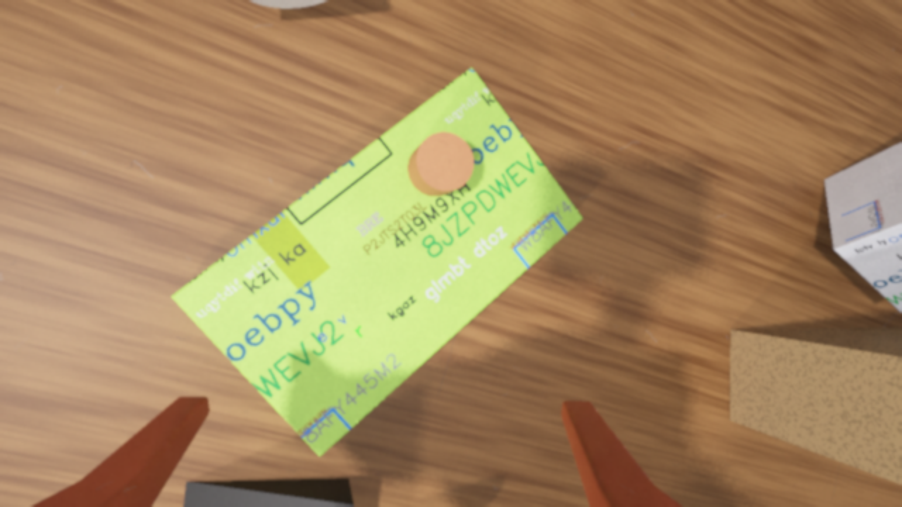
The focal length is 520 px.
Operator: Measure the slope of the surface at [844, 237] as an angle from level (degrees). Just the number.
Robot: 89
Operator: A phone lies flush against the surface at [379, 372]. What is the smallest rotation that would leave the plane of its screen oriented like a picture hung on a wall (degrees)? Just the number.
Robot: 90
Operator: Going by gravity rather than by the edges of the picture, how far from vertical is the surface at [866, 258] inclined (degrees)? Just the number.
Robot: 29
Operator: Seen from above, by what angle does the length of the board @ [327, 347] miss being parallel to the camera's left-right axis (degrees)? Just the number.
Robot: 40
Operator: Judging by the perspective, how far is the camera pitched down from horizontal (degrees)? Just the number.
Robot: 74
